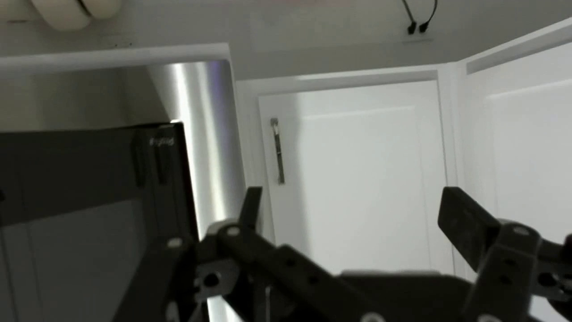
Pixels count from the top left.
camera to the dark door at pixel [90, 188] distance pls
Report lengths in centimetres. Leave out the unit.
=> 40.7
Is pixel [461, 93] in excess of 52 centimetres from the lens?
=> yes
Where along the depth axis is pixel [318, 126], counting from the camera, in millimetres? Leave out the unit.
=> 760
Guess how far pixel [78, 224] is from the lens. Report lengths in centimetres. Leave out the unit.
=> 40.4
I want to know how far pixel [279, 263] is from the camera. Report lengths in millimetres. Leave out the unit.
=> 91
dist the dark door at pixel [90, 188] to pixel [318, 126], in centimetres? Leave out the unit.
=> 48.7
